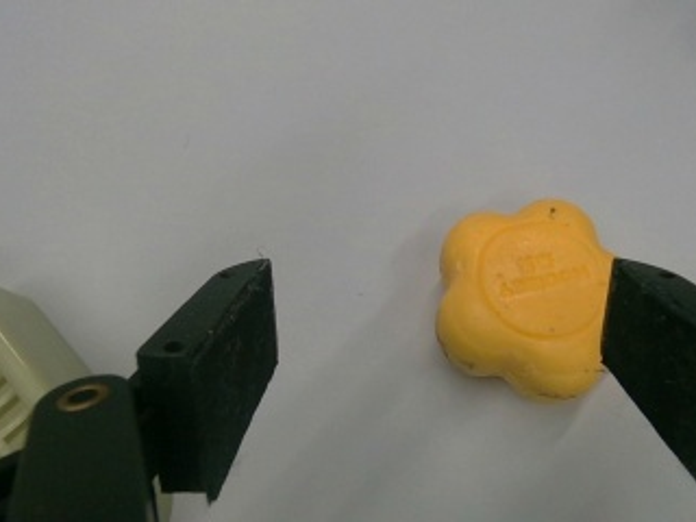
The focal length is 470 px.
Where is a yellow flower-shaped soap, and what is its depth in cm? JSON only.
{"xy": [525, 262], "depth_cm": 14.2}
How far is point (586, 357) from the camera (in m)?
0.132
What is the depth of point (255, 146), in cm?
21.2
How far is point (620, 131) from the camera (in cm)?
20.5
